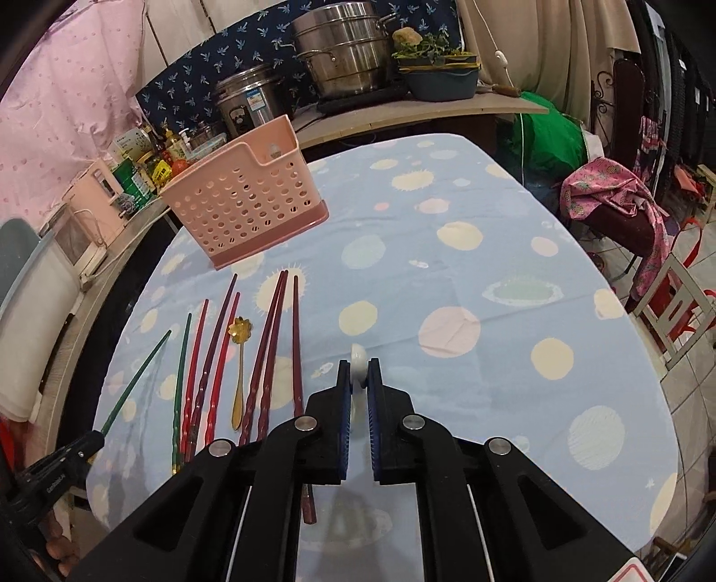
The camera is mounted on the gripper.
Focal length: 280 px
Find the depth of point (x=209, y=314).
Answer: 31 cm.
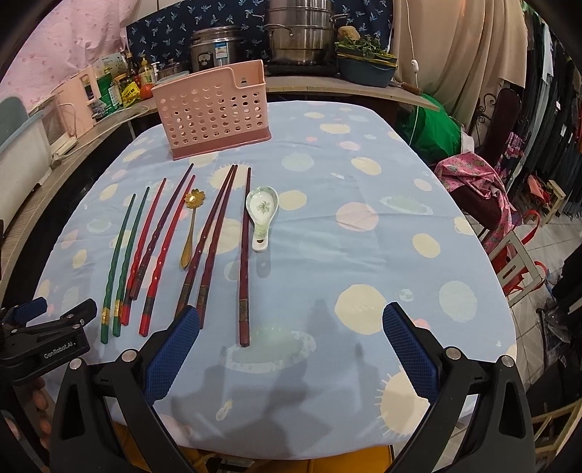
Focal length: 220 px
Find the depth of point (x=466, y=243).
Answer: 22 cm.
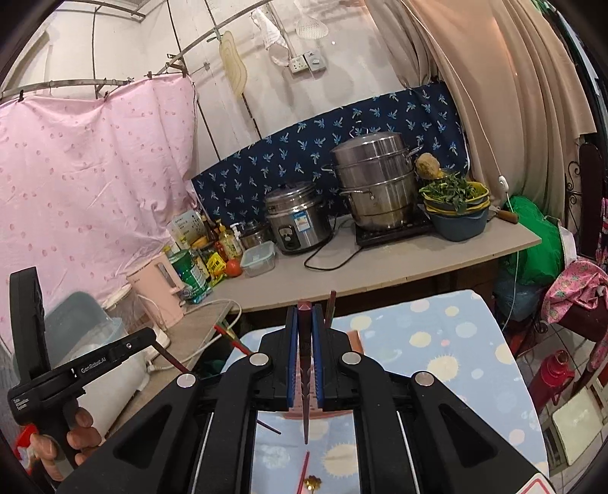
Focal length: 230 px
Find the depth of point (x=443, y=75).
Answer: 66 cm.
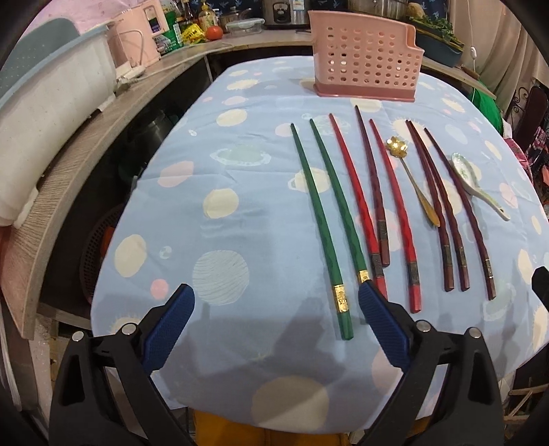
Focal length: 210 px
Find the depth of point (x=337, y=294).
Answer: 14 cm.
